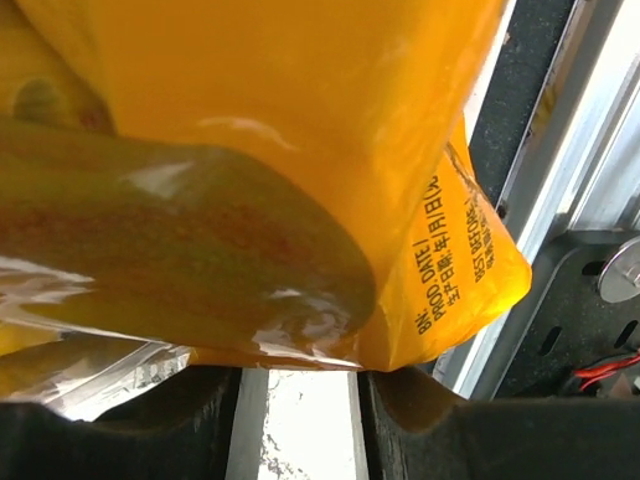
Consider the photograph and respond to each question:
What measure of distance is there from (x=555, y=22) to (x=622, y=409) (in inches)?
5.07

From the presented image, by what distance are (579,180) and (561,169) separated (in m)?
0.010

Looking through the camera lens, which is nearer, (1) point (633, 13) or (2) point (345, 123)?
(2) point (345, 123)

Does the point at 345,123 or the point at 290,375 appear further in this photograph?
the point at 290,375

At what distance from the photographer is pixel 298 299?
0.288ft

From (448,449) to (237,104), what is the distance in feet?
0.189

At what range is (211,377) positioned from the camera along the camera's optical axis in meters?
0.092

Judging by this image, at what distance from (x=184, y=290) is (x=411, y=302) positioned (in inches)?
1.67

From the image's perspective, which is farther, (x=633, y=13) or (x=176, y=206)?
(x=633, y=13)

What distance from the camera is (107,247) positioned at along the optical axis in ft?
0.259

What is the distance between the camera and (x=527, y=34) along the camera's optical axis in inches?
5.14

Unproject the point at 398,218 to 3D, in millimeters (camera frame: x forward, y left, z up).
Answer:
(87, -14, 4)

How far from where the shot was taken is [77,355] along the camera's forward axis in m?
0.109

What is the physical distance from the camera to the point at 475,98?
136 mm

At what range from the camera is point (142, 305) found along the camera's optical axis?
8.8cm

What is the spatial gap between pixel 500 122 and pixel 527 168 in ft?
0.078

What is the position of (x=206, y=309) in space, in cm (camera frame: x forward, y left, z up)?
(8.8, 2.1, -1.3)

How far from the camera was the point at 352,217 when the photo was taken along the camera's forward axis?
84 millimetres

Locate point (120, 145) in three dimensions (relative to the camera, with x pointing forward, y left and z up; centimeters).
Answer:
(7.5, 3.0, 1.4)

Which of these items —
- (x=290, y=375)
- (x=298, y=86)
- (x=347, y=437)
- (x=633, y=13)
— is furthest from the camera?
(x=347, y=437)

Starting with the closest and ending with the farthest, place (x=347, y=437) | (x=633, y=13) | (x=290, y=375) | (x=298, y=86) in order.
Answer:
(x=298, y=86)
(x=633, y=13)
(x=290, y=375)
(x=347, y=437)

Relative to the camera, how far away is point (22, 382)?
0.106 metres

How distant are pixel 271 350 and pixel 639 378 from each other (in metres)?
0.232
